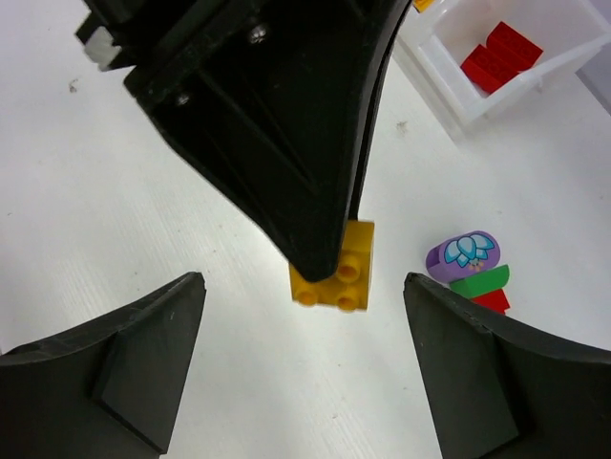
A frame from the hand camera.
> Along the viewing direction, how far away is the point at 78,361 in metres? Just the number.
0.070
> Check: the point at 571,92 nearer than 0.2 m to camera? Return a boolean.
False
> How distant is the point at 305,340 from the point at 416,307 in metres? Just the number.
0.223
> Between the point at 214,357 and the point at 498,337, which is nearer the lens?
point at 498,337
> Estimate the camera's range to the point at 305,340. (in metres) Just the number.
0.339
> Give me the range from the camera to the point at 458,350. (in metres) Just the number.
0.096
